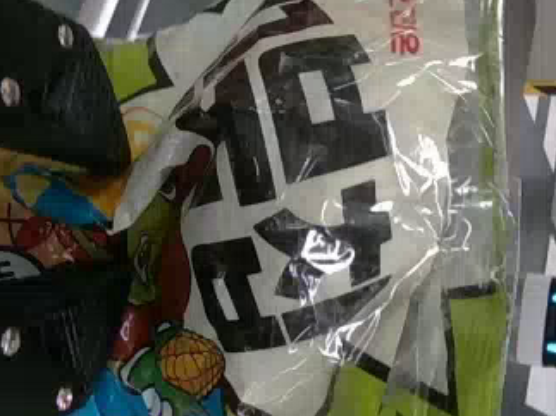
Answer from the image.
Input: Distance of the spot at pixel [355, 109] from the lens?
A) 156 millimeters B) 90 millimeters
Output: A
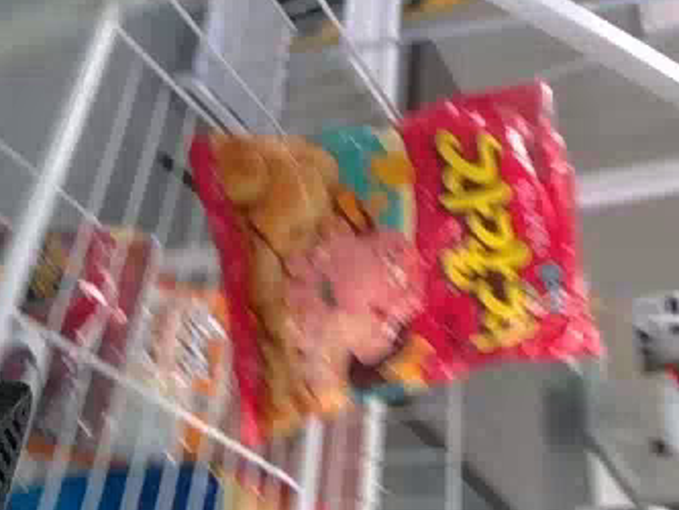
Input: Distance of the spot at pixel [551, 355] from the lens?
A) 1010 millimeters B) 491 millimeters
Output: B
